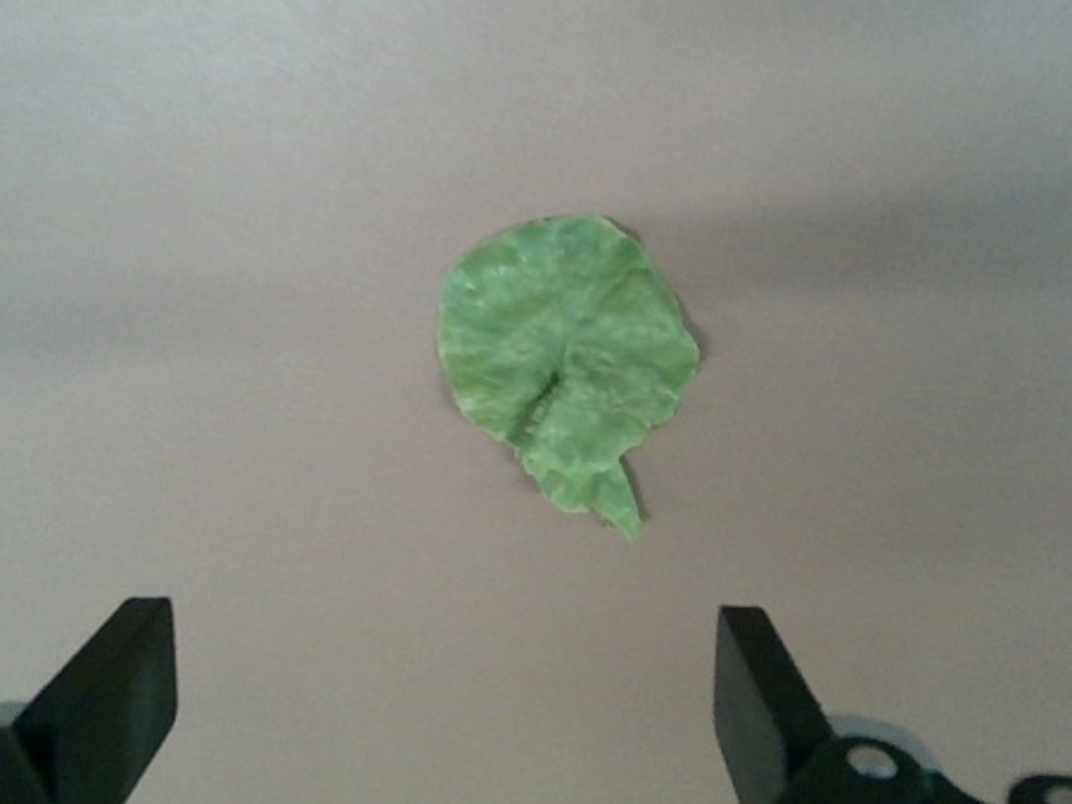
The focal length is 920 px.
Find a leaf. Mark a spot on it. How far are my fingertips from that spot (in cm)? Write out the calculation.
Where the fingertips would meet: pixel (447, 652), depth: about 16.4 cm
Leaf: pixel (570, 354), depth: about 39.3 cm
Forward = object depth - fingertip depth = 39.3 - 16.4 = 22.9 cm
Right of the fingertips: about 3.8 cm
Down from the fingertips: about -4.1 cm
Distance = sqrt(forward^2 + right^2 + down^2) = sqrt(22.9^2 + 3.8^2 + (-4.1)^2) = 23.6 cm
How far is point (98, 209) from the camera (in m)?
0.40
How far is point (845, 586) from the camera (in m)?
0.42
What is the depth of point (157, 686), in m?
0.15
